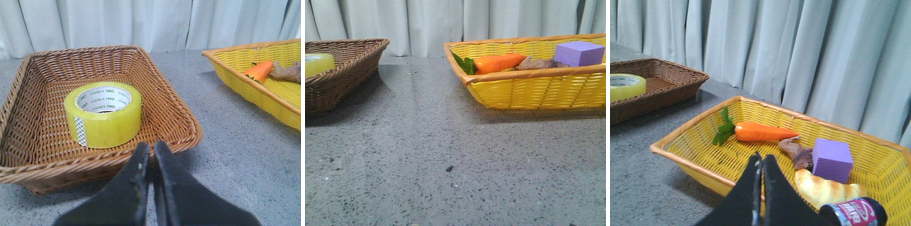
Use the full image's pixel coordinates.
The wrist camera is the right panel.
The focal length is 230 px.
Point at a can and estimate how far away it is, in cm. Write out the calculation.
Pixel: (855, 212)
Endpoints: (819, 211), (885, 211)
Size in the image = 885 − 819 = 66 px
Physical size ≈ 8.8 cm
Distance from the camera = focal length × physical size / size in the image = 230 × 8.8 / 66 = 30.7 cm
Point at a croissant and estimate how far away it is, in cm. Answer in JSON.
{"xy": [824, 188], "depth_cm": 35.2}
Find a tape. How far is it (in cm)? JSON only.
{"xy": [625, 86], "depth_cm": 51.3}
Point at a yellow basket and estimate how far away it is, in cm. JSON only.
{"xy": [694, 123], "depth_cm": 42.4}
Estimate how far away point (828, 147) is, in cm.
42.1
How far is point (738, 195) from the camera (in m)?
0.077
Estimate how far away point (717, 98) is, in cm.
70.4
